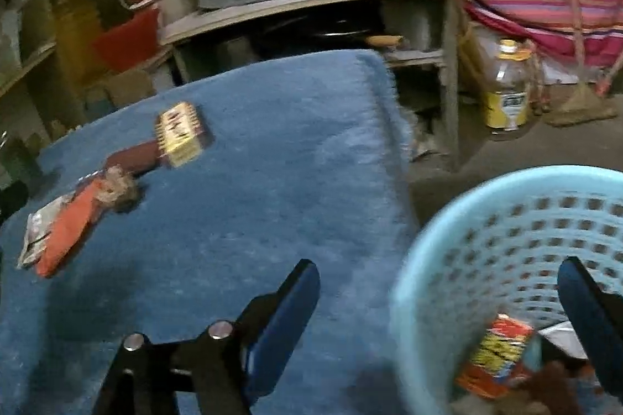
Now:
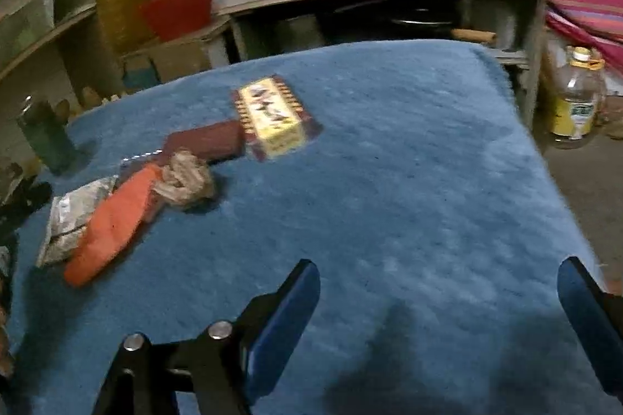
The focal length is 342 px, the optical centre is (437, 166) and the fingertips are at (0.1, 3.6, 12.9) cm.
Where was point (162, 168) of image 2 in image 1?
[102, 181]
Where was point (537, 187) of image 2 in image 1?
[353, 171]
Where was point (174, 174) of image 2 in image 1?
[107, 183]
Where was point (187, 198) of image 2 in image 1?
[116, 200]
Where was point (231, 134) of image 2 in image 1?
[150, 150]
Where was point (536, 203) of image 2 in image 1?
[345, 185]
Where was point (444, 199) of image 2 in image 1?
[275, 186]
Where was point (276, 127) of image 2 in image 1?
[179, 141]
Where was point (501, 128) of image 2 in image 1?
[342, 124]
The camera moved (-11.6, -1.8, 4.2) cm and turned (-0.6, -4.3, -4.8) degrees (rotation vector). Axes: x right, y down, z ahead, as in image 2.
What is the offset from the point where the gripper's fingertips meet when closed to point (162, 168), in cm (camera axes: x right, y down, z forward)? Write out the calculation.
Match in image 1: (102, 181)
Lens distortion: too large to triangulate
Depth ≈ 21.5 cm
Right of the camera ≈ -22.7 cm
Down from the camera ≈ 0.2 cm
From the fingertips = (right, down, depth) − fingertips = (-22.7, 0.2, 21.5) − (0.1, 3.6, 12.9) = (-22.8, -3.4, 8.6) cm
If I closed now, would that point be between the fingertips? no
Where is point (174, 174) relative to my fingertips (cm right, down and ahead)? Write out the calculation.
Match in image 1: (107, 183)
Lens distortion: too large to triangulate
Depth ≈ 20.1 cm
Right of the camera ≈ -19.7 cm
Down from the camera ≈ 0.6 cm
From the fingertips = (right, down, depth) − fingertips = (-19.7, 0.6, 20.1) − (0.1, 3.6, 12.9) = (-19.8, -3.0, 7.2) cm
If I closed now, would that point be between the fingertips? no
